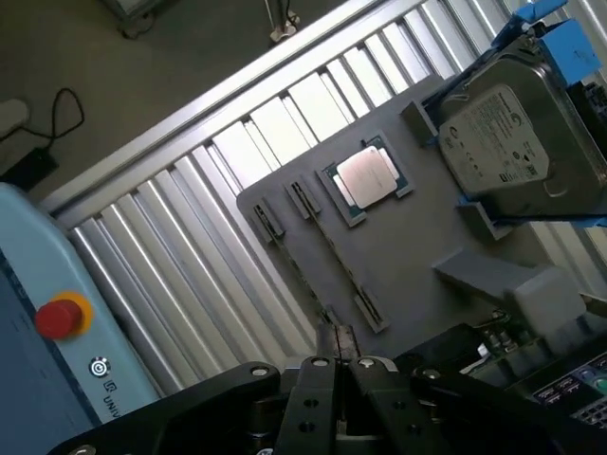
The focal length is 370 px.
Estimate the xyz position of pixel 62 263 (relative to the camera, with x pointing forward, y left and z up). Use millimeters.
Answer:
(297, 193, -25)

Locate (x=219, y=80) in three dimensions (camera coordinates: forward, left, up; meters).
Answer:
(1.158, 0.259, 0.474)

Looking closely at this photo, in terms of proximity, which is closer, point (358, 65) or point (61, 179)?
point (358, 65)

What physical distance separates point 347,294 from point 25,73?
1379mm

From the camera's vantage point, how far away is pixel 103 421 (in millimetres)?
303

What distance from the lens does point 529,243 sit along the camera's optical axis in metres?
0.326

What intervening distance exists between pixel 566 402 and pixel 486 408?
10.83 inches

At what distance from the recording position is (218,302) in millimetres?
339

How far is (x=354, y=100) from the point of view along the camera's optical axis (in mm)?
328

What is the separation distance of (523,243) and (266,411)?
1.006 ft

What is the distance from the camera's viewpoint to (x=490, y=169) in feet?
0.846

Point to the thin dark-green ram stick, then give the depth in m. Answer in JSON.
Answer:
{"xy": [335, 251], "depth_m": 0.321}

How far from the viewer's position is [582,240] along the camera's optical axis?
0.330 metres

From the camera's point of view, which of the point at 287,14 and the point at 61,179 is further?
the point at 61,179

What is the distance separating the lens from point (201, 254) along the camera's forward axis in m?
0.338

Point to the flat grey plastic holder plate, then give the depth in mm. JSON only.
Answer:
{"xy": [417, 237], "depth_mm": 324}

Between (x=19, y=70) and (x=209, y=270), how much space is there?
1.299 meters

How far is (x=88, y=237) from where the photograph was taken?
0.339 meters

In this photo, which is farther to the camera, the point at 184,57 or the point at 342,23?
the point at 184,57
